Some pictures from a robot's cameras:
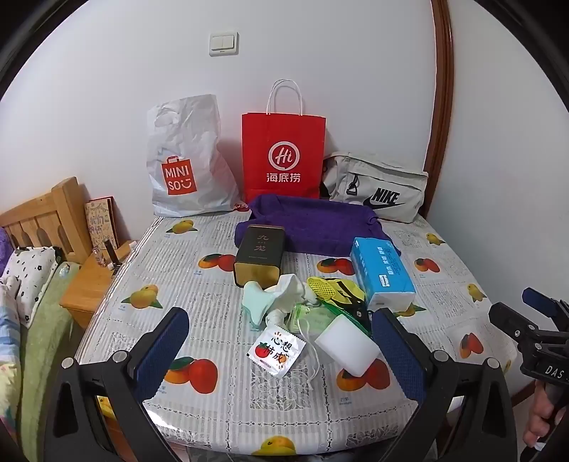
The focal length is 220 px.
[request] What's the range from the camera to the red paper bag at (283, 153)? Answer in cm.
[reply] 55.9 cm
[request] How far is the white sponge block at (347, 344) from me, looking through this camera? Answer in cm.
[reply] 25.4 cm
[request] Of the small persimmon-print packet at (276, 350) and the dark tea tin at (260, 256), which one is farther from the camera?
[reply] The dark tea tin
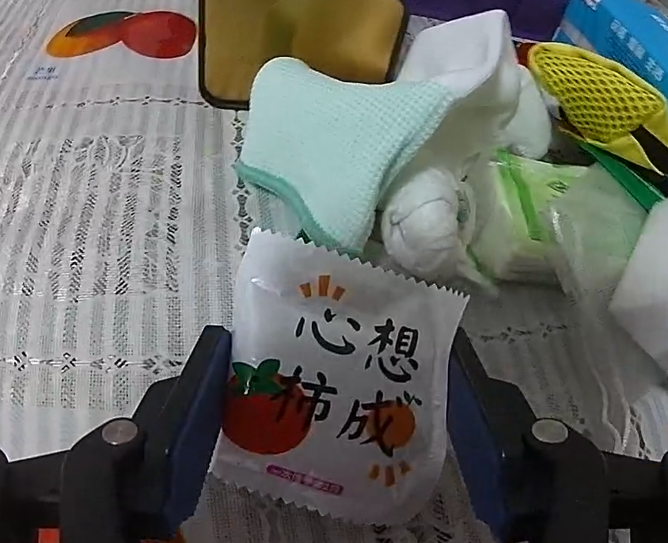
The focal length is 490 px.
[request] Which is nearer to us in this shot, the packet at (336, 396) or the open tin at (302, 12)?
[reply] The packet
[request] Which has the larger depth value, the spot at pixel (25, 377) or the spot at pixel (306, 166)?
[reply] The spot at pixel (306, 166)
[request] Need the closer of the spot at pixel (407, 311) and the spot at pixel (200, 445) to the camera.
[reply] The spot at pixel (200, 445)
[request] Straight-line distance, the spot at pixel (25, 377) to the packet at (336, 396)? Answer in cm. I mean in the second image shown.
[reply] 8.8 cm
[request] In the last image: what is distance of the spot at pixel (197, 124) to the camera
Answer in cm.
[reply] 18.7 cm
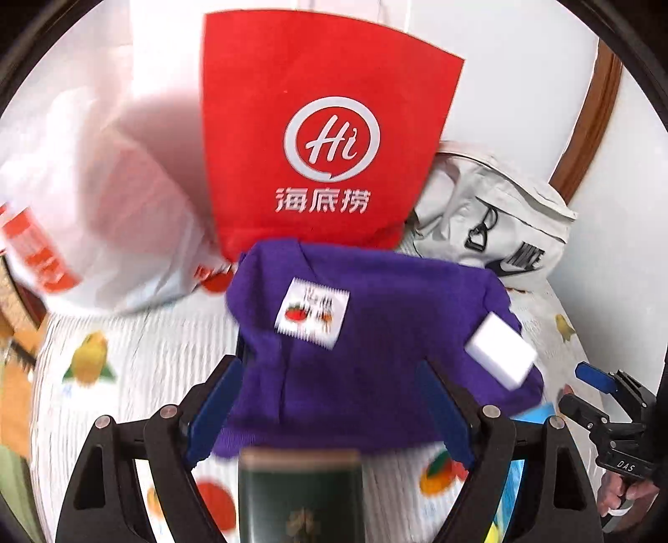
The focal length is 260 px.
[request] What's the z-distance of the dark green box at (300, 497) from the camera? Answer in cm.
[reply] 11.5 cm
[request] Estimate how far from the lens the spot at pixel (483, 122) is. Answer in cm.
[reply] 30.5 cm
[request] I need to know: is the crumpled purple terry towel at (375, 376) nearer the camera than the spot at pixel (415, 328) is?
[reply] Yes
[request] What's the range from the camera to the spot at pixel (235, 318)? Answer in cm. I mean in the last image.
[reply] 20.7 cm
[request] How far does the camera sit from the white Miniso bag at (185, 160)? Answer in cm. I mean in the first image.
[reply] 45.5 cm
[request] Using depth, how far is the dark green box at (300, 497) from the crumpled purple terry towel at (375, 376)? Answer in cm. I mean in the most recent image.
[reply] 14.1 cm
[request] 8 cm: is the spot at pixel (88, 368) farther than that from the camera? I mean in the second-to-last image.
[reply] Yes
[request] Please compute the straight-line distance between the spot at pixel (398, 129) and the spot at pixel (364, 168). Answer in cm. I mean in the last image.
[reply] 5.1 cm
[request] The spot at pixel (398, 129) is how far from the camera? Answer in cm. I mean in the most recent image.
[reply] 19.6 cm
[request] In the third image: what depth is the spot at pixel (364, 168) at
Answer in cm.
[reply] 22.4 cm
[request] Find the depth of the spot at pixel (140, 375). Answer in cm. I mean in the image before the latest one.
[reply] 12.6 cm
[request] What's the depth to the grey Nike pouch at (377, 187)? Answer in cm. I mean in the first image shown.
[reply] 58.1 cm
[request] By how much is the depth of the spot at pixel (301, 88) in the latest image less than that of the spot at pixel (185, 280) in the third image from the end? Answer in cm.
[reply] 23.9 cm
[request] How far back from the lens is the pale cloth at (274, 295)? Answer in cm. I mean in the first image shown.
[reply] 30.0 cm
